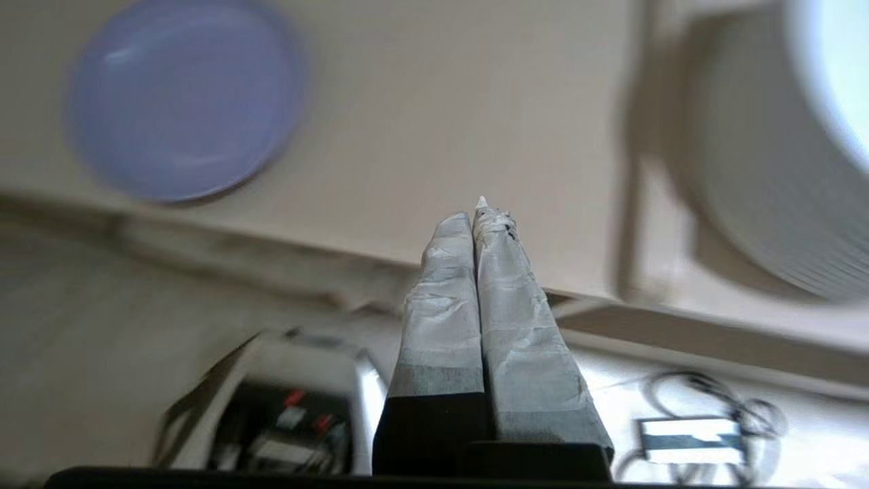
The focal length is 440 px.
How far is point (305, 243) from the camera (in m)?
0.323
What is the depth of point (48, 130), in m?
0.342
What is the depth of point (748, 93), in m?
0.243
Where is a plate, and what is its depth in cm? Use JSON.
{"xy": [184, 98], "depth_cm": 34.7}
